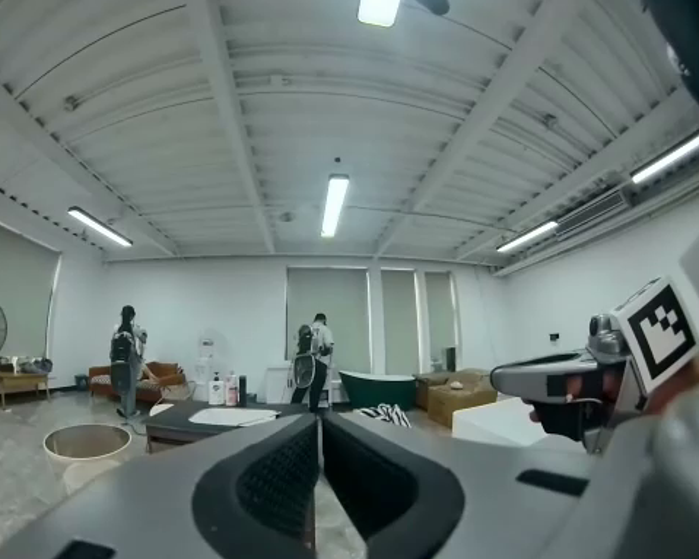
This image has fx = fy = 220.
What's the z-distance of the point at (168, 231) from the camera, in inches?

109.4 in.

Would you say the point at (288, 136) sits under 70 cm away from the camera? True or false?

False.

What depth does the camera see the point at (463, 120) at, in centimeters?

158.8 cm.

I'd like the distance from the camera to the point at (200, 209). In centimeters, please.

242.8 cm.

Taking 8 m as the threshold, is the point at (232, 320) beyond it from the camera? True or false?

False.

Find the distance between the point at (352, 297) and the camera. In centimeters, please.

398.2 cm.

